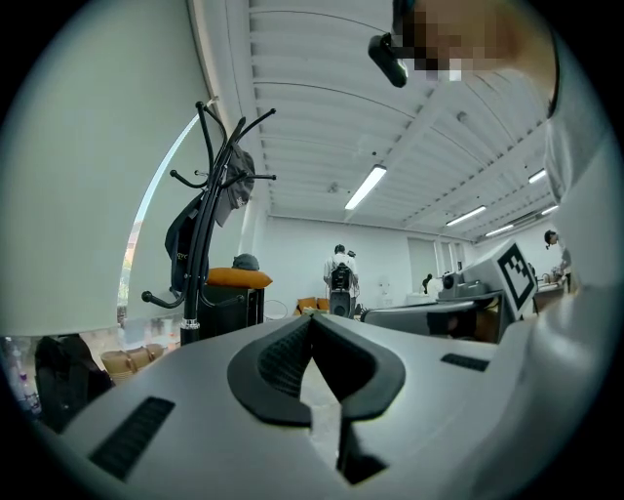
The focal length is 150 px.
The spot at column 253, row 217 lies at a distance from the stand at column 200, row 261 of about 229 cm.
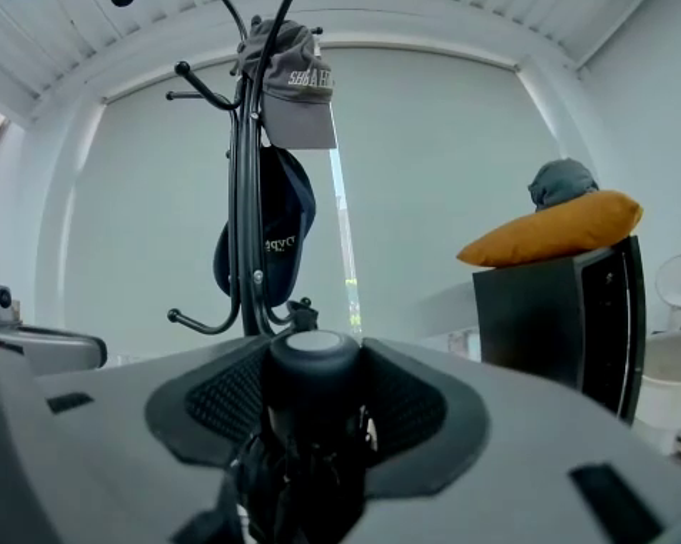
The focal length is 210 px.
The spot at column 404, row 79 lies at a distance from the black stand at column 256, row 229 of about 141 cm.
